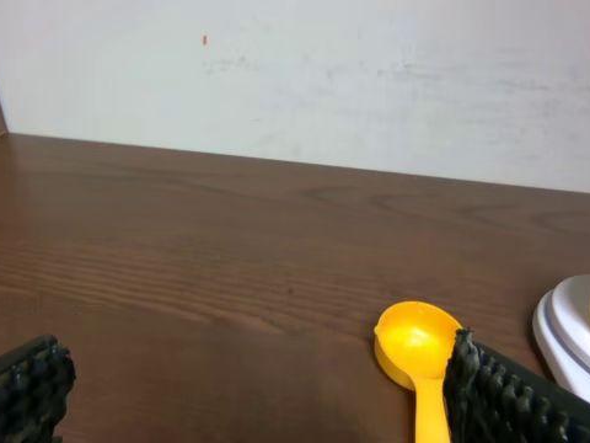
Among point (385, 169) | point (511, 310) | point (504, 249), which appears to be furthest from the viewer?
point (385, 169)

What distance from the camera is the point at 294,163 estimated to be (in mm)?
601

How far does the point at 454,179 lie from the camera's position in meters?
0.624

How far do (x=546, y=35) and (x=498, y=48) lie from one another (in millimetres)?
54

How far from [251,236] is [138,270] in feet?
0.398

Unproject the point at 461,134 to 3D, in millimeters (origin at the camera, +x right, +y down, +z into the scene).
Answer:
(235, -123, 586)

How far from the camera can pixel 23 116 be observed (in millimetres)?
618

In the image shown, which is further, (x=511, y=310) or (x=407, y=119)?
(x=407, y=119)

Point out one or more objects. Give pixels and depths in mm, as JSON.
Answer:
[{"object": "small yellow scoop", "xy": [417, 350], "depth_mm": 316}, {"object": "white scale", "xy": [561, 340], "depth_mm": 306}, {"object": "pale wall", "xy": [358, 75], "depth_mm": 553}]

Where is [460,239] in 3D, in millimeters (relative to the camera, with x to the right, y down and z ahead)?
(181, 20, 456)

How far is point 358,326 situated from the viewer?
0.331 meters

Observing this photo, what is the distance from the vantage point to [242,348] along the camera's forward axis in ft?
0.982

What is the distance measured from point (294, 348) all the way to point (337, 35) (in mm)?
412

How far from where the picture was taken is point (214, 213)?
459 millimetres

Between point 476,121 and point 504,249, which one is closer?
point 504,249

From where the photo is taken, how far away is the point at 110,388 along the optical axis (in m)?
0.259

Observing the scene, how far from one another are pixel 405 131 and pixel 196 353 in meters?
0.440

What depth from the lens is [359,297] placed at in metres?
0.362
